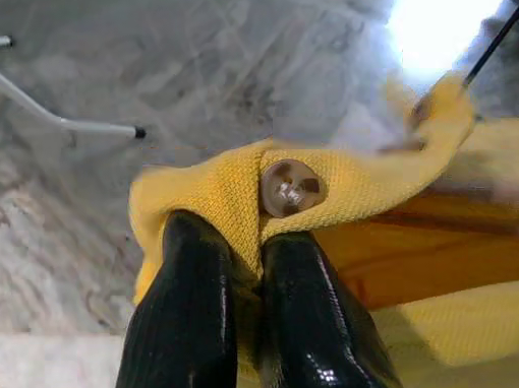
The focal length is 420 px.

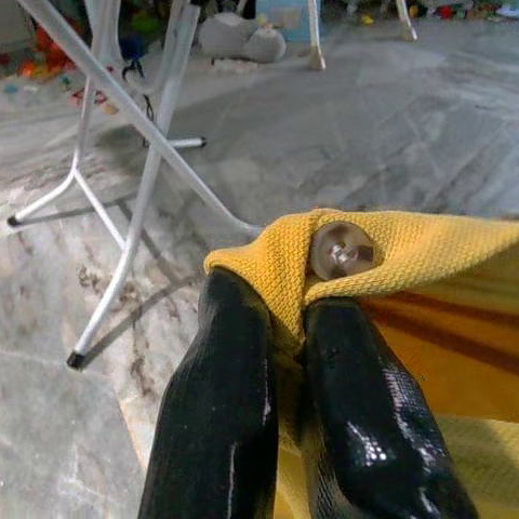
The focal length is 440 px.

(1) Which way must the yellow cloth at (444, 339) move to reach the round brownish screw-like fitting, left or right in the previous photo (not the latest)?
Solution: left
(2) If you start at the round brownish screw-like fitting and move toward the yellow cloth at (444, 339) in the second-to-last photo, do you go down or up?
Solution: down
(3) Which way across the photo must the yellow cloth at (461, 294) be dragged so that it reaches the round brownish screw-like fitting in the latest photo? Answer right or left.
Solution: left
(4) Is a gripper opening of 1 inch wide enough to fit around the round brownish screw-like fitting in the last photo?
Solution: yep
